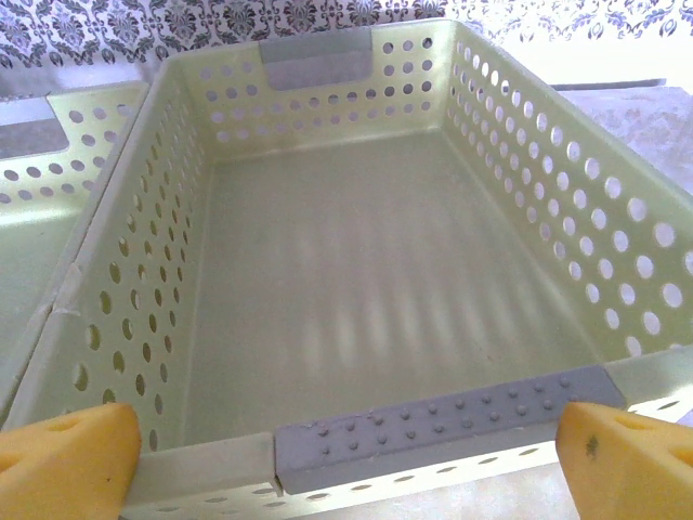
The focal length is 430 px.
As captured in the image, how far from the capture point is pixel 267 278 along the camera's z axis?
9.52 inches

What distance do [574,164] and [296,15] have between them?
12.31 inches

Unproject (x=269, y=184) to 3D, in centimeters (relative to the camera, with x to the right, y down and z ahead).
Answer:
(-5.6, -5.8, 30.9)

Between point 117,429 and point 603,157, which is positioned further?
point 603,157

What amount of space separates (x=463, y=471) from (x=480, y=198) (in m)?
0.185

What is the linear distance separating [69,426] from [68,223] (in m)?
0.268

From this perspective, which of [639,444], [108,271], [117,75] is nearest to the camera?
[639,444]

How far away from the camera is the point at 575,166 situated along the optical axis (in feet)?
0.651

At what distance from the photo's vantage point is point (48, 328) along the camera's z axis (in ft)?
0.403

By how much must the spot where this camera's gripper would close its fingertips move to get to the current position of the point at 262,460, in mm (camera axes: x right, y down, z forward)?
(-20, 9, 2)

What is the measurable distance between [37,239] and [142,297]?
0.168 metres

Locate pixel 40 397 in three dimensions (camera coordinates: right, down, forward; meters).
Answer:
(-0.079, 0.034, 0.109)

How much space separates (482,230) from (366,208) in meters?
0.075

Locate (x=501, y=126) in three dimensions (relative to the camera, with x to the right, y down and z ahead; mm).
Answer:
(95, -85, 260)

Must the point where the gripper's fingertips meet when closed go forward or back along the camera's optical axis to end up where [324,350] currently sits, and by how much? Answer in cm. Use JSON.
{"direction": "forward", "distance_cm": 11.1}

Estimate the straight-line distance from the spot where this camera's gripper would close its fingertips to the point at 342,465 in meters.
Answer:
0.009

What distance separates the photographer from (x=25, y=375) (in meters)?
0.112

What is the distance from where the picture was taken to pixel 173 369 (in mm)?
190

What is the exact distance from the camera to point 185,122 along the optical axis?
285mm

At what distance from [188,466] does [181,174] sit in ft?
0.664

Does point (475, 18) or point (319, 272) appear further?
point (475, 18)

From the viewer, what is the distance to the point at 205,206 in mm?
292

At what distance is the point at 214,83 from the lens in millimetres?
303

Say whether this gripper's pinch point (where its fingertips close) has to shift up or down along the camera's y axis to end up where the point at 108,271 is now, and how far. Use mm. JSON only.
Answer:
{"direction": "up", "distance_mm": 33}

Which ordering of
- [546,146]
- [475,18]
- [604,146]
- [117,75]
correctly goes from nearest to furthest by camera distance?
[604,146]
[546,146]
[475,18]
[117,75]

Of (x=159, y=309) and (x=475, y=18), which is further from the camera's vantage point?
(x=475, y=18)

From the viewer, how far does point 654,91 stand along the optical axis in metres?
0.378
